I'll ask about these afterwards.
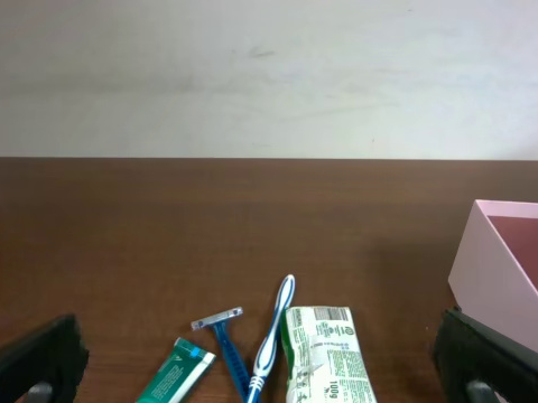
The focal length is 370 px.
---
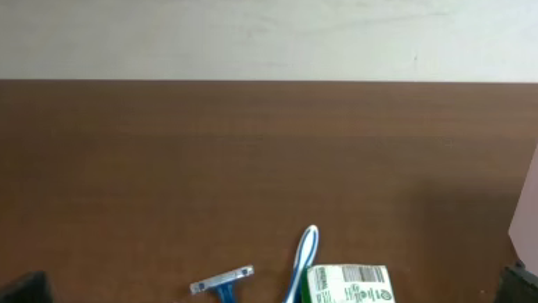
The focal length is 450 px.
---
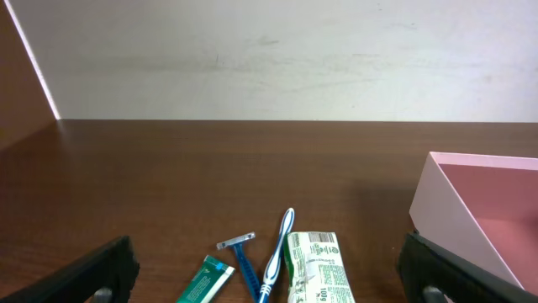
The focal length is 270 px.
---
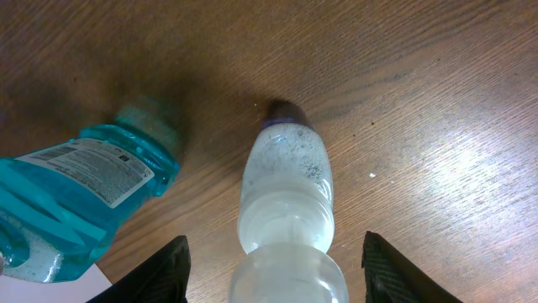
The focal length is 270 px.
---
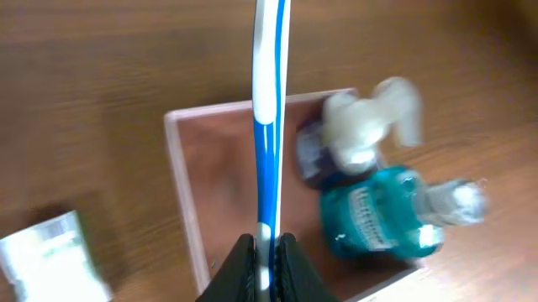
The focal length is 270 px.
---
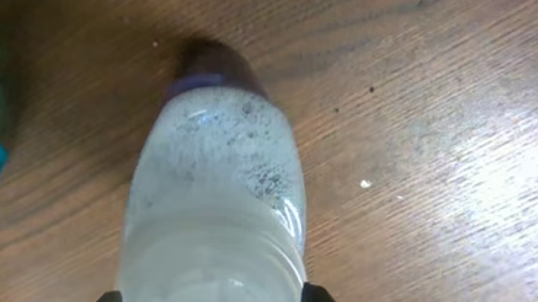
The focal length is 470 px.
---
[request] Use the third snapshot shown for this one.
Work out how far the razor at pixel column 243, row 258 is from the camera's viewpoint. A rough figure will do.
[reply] 29 cm
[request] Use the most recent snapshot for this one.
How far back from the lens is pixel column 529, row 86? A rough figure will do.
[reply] 23 cm
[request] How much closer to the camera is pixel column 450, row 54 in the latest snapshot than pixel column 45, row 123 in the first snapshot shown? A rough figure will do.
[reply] 40 cm
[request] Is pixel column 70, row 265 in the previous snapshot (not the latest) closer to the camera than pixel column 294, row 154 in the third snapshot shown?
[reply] yes
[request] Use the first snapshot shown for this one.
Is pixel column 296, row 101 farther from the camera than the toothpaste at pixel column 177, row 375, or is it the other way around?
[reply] pixel column 296, row 101
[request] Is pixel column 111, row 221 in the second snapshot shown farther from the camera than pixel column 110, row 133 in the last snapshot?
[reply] yes
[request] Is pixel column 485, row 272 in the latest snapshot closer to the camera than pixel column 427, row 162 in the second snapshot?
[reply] yes
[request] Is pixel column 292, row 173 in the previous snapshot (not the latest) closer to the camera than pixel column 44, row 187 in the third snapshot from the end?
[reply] no
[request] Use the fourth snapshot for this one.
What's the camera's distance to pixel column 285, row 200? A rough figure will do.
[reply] 11 cm
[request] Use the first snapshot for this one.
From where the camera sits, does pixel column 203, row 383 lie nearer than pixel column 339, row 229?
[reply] yes
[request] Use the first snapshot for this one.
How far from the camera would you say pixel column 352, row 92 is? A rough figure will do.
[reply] 57 cm
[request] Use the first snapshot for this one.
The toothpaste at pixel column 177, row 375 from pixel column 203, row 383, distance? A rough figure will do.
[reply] 2 cm
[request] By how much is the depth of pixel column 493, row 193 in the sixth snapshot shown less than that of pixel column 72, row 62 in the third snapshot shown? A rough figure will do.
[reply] 35 cm
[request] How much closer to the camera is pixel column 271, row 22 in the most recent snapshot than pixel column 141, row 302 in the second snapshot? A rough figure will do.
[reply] 11 cm
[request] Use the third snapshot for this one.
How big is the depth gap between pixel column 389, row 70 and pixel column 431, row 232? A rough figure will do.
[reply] 27 cm
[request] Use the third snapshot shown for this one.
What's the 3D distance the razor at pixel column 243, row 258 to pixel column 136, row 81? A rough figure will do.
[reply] 50 cm
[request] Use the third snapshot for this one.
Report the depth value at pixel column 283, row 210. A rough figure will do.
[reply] 37 cm
